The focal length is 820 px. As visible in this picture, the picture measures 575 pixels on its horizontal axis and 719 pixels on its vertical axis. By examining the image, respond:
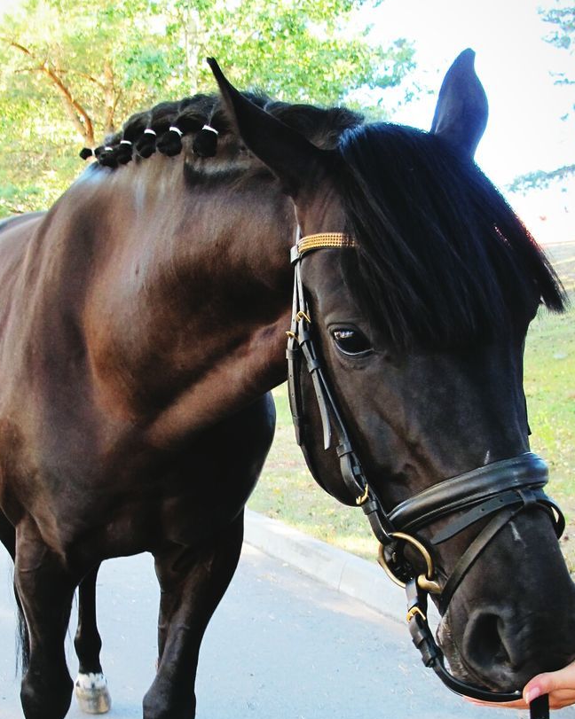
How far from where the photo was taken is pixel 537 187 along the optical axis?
12.8 m

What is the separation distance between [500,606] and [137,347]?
1206mm

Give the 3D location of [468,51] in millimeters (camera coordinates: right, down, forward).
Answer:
(474, -807, 2223)

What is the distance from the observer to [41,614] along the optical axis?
103 inches

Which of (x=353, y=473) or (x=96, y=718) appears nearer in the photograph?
(x=353, y=473)

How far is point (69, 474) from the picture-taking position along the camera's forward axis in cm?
242

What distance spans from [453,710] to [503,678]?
2.64 metres

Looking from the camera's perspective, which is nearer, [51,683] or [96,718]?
[51,683]

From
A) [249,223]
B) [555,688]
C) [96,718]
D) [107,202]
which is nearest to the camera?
[555,688]

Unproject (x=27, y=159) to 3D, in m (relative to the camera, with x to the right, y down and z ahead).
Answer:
(-5.72, -4.39, 17.90)

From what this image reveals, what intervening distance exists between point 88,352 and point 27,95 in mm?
14980

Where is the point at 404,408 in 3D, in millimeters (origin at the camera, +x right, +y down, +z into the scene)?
(220, 93, 1563)

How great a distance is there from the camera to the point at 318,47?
13.5 metres

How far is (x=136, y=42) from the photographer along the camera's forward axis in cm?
1353

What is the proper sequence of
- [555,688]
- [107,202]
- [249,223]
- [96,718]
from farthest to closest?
[96,718]
[107,202]
[249,223]
[555,688]

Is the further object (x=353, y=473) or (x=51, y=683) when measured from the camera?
(x=51, y=683)

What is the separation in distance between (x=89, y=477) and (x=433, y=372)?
1.25 m

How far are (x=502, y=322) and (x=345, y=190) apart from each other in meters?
0.42

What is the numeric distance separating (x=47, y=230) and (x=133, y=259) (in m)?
0.58

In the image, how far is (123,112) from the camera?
1561 centimetres

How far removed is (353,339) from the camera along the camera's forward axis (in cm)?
164

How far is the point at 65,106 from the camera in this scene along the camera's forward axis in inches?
649

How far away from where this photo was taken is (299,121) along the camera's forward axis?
2.01 meters
